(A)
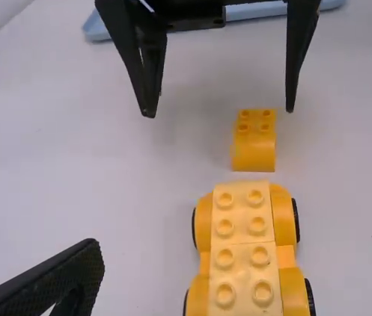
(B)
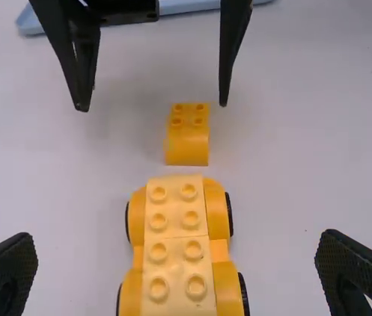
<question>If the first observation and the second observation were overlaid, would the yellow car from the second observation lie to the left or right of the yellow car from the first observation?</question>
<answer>left</answer>
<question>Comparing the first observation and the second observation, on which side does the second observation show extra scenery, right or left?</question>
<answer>right</answer>
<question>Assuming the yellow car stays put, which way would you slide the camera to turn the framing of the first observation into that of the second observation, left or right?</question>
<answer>right</answer>
